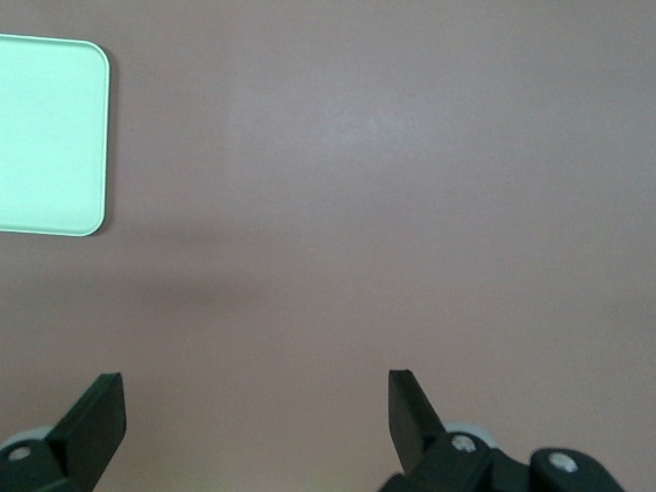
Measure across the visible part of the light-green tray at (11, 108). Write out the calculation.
Actual span ≈ 26.7 cm
Edge pixels: (3, 230), (11, 34)
Span in pixels = √((11 - 3)² + (230 - 34)²) = 196 px
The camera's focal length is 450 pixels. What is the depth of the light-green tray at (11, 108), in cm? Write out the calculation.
Distance = focal length · actual span / span in pixels = 450 · 26.7 / 196 = 61.3 cm
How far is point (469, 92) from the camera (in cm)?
62.6
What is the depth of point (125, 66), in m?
0.612
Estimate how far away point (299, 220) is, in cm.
63.9
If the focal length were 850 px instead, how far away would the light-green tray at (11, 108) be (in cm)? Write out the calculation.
Distance = focal length · actual span / span in pixels = 850 · 26.7 / 196 = 115.8 cm
